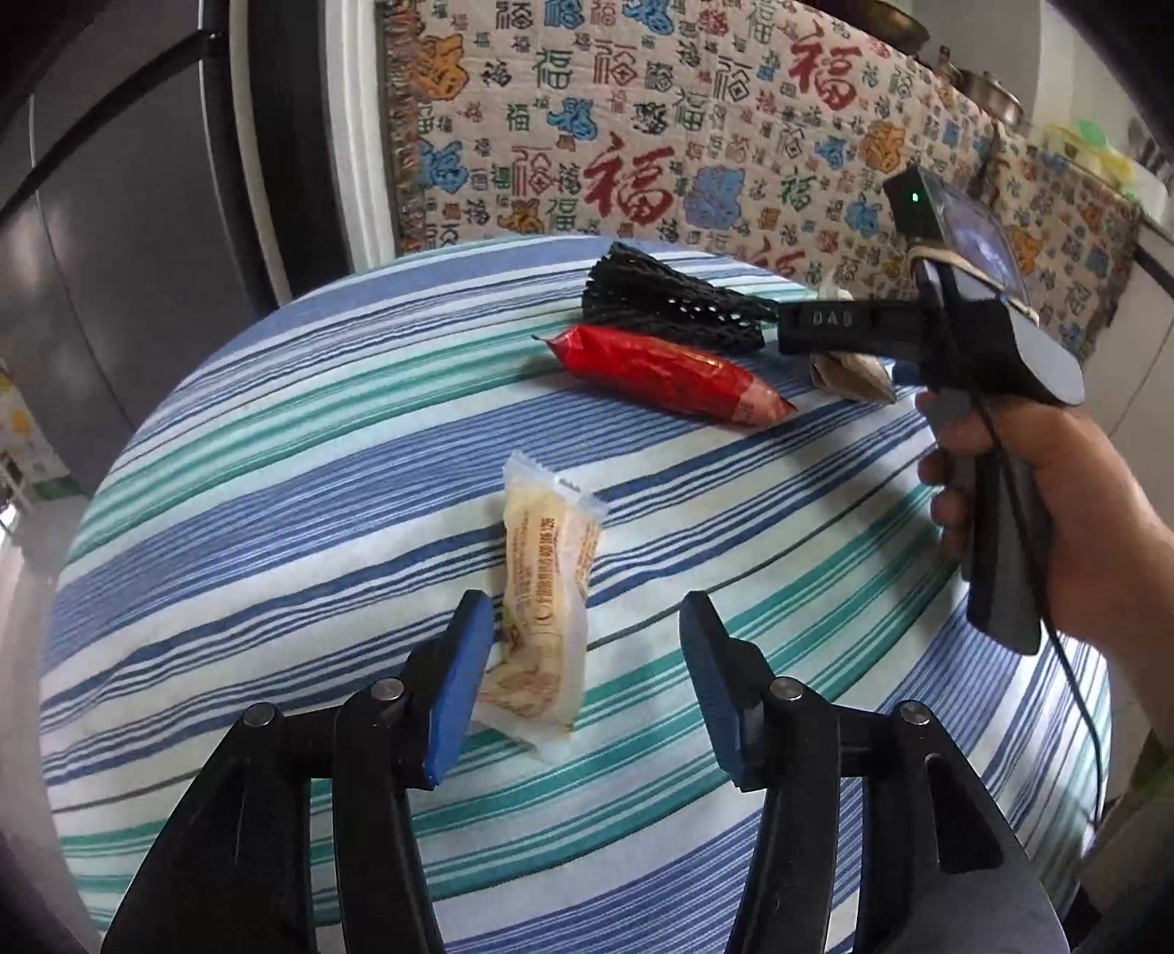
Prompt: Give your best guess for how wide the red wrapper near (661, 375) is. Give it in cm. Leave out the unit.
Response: 3.2

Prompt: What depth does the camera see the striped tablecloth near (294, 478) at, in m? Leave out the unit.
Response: 0.178

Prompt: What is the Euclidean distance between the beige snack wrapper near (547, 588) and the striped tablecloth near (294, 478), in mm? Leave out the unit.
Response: 134

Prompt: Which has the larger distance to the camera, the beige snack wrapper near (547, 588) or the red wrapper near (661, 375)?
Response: red wrapper

